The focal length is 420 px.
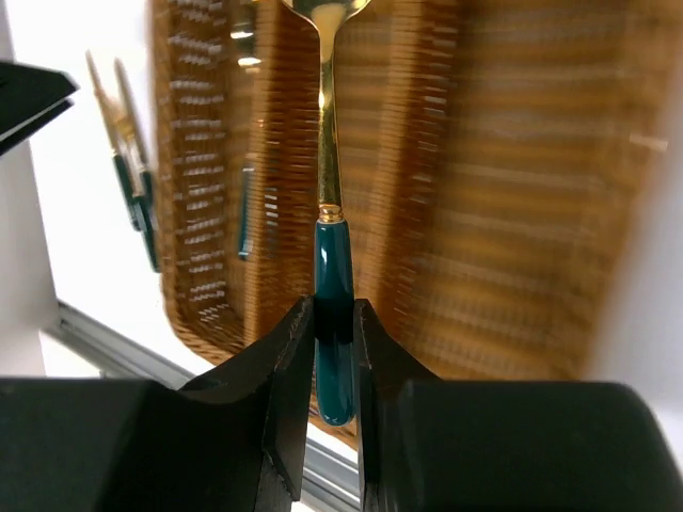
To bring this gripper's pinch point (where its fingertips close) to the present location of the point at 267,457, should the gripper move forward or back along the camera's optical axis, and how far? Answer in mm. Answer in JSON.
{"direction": "back", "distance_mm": 90}

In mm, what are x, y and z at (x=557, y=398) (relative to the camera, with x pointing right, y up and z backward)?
(16, -11, -33)

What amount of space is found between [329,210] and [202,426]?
0.094 m

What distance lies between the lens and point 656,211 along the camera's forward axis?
0.192 m

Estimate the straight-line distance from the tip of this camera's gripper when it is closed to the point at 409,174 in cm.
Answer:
9.3

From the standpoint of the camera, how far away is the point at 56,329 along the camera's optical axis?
67.1 centimetres

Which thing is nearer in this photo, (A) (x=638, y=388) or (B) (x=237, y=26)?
(A) (x=638, y=388)

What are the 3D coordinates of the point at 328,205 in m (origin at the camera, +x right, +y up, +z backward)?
(-0.007, 0.015, -0.132)

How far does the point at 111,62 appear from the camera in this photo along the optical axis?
41.1 centimetres

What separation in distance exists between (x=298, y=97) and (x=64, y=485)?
0.249m

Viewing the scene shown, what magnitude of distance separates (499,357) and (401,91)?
155mm

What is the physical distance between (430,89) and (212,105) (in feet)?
0.585

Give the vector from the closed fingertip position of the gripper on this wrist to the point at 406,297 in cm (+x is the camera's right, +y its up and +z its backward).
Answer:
(3.9, -0.7, -10.4)

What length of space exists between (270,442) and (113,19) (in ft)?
1.534

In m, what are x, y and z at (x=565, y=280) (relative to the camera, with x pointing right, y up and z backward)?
(0.108, -0.014, -0.210)

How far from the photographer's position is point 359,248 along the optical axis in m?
0.279

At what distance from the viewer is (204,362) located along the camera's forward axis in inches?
16.84

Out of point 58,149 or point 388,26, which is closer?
point 388,26

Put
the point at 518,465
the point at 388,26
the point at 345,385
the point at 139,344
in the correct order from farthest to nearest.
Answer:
1. the point at 139,344
2. the point at 388,26
3. the point at 345,385
4. the point at 518,465

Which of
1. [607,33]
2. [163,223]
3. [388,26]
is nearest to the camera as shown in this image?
[607,33]

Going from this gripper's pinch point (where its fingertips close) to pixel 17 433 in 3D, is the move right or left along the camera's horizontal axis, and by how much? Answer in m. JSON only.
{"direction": "left", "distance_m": 0.019}

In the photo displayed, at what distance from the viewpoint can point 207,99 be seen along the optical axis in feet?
1.002

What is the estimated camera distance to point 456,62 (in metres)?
0.216

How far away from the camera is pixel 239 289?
1.162 feet

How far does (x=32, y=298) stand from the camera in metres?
0.652

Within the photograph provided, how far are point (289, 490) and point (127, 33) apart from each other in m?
0.440

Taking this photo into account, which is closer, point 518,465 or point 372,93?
point 518,465
